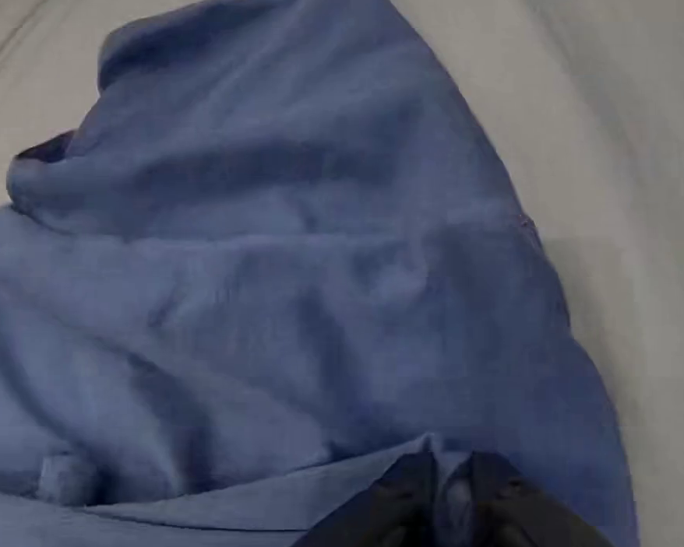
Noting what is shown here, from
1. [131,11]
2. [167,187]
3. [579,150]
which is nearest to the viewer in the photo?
[579,150]

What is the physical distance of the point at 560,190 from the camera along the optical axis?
0.428 ft

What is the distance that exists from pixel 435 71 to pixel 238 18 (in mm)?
113

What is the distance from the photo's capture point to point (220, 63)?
205mm

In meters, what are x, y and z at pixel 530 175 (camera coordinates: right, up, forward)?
(0.062, 0.033, 0.136)

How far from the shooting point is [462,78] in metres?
0.159

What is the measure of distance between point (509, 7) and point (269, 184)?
135mm

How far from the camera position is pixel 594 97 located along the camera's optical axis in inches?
5.46

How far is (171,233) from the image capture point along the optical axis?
7.47 inches

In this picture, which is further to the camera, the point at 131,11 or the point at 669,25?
the point at 131,11

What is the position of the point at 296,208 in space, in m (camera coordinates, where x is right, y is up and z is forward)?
(-0.018, 0.025, 0.170)

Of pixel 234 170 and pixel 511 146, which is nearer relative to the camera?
pixel 511 146

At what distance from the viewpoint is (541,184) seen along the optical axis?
13.3cm

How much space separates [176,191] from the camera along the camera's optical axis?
191 millimetres

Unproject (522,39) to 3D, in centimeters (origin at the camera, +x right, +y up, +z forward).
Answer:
(7.1, 10.1, 16.0)

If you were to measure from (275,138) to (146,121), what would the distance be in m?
0.083

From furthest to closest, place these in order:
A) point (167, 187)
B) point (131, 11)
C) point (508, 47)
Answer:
1. point (131, 11)
2. point (167, 187)
3. point (508, 47)

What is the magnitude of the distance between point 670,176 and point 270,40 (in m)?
0.182

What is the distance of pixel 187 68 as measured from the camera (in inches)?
8.30

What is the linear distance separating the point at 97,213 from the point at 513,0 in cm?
22.3

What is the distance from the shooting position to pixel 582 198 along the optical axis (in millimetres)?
127

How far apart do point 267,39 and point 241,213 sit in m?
0.089

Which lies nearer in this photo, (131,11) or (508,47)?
(508,47)
